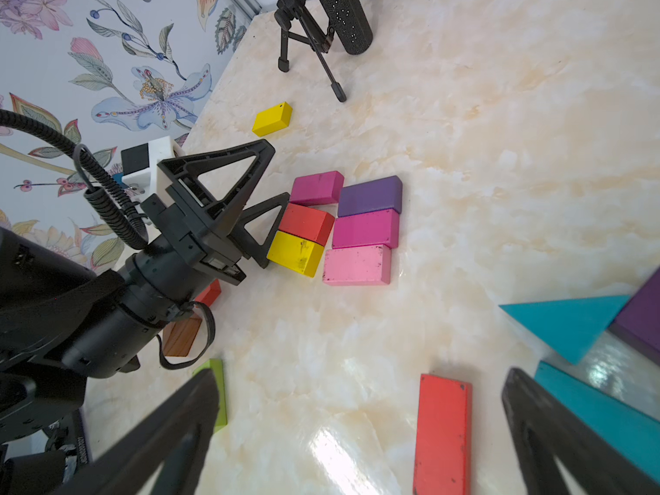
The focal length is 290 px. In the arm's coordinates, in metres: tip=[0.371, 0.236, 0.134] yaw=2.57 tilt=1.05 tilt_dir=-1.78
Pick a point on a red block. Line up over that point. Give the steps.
Red block: pixel (443, 434)
Going straight down, the gripper lands at: (452, 389)
Error right in the picture ≈ -0.008 m
Error up in the picture ≈ -0.022 m
Picture right, in the arm's axes = (cos(yaw), sin(yaw)) = (cos(2.57), sin(2.57)) = (-0.841, 0.541)
Picture up, in the arm's axes = (-sin(yaw), cos(yaw)) = (-0.541, -0.841)
Move = error right × picture right + error up × picture up = -0.008 × (-0.841, 0.541) + (-0.022) × (-0.541, -0.841) = (0.019, 0.014) m
Target = tip + move = (0.371, 0.236) + (0.019, 0.014) = (0.390, 0.250) m
Distance to move = √(0.019² + 0.014²) = 0.024 m
Lined up before the move (within 0.02 m)? 0.024 ≥ 0.02, so no
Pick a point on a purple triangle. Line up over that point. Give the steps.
Purple triangle: pixel (658, 323)
Going straight down, the gripper lands at: (452, 389)
Error right in the picture ≈ 0.099 m
Error up in the picture ≈ 0.025 m
Picture right, in the arm's axes = (cos(yaw), sin(yaw)) = (cos(2.57), sin(2.57)) = (-0.841, 0.541)
Picture up, in the arm's axes = (-sin(yaw), cos(yaw)) = (-0.541, -0.841)
Move = error right × picture right + error up × picture up = 0.099 × (-0.841, 0.541) + 0.025 × (-0.541, -0.841) = (-0.097, 0.033) m
Target = tip + move = (0.371, 0.236) + (-0.097, 0.033) = (0.274, 0.269) m
Distance to move = √((-0.097)² + 0.033²) = 0.102 m
Lined up before the move (within 0.02 m)? 0.102 ≥ 0.02, so no
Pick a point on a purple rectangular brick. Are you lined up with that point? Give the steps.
Purple rectangular brick: pixel (373, 196)
Going straight down, the gripper lands at: (452, 389)
Error right in the picture ≈ -0.051 m
Error up in the picture ≈ 0.142 m
Picture right, in the arm's axes = (cos(yaw), sin(yaw)) = (cos(2.57), sin(2.57)) = (-0.841, 0.541)
Picture up, in the arm's axes = (-sin(yaw), cos(yaw)) = (-0.541, -0.841)
Move = error right × picture right + error up × picture up = -0.051 × (-0.841, 0.541) + 0.142 × (-0.541, -0.841) = (-0.034, -0.147) m
Target = tip + move = (0.371, 0.236) + (-0.034, -0.147) = (0.337, 0.089) m
Distance to move = √((-0.034)² + (-0.147)²) = 0.151 m
Lined up (within 0.02 m)? 0.151 ≥ 0.02, so no
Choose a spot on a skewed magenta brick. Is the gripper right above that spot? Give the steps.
Skewed magenta brick: pixel (318, 188)
Going straight down, the gripper lands at: (452, 389)
Error right in the picture ≈ -0.116 m
Error up in the picture ≈ 0.171 m
Picture right, in the arm's axes = (cos(yaw), sin(yaw)) = (cos(2.57), sin(2.57)) = (-0.841, 0.541)
Picture up, in the arm's axes = (-sin(yaw), cos(yaw)) = (-0.541, -0.841)
Move = error right × picture right + error up × picture up = -0.116 × (-0.841, 0.541) + 0.171 × (-0.541, -0.841) = (0.005, -0.207) m
Target = tip + move = (0.371, 0.236) + (0.005, -0.207) = (0.376, 0.029) m
Distance to move = √(0.005² + (-0.207)²) = 0.207 m
Lined up (within 0.02 m)? 0.207 ≥ 0.02, so no
